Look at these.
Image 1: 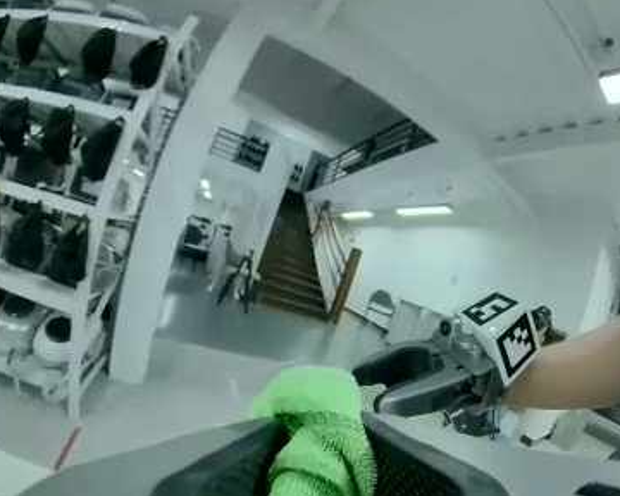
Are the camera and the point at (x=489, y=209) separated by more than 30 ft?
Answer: no
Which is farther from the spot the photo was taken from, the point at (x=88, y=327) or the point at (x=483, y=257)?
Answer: the point at (x=483, y=257)
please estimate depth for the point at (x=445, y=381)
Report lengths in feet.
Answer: 0.7 ft
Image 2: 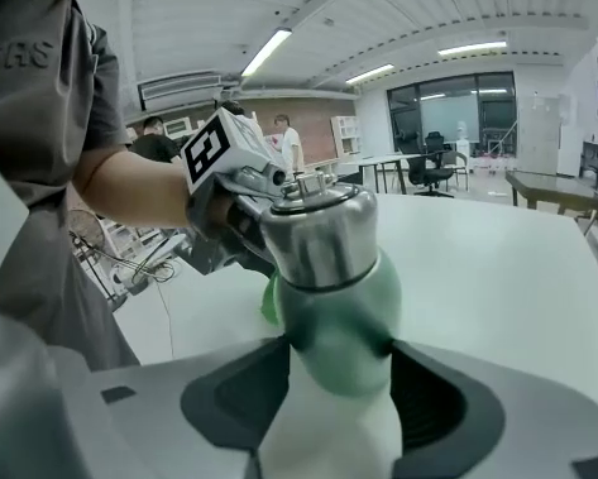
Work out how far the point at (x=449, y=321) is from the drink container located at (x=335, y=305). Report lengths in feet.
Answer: 0.5 ft
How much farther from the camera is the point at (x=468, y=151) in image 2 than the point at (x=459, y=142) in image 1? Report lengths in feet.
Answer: 3.2 ft
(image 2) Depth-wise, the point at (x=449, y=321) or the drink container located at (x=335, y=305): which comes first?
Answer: the drink container located at (x=335, y=305)
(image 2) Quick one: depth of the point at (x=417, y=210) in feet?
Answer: 1.3 ft
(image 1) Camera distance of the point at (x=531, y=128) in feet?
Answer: 6.1 ft
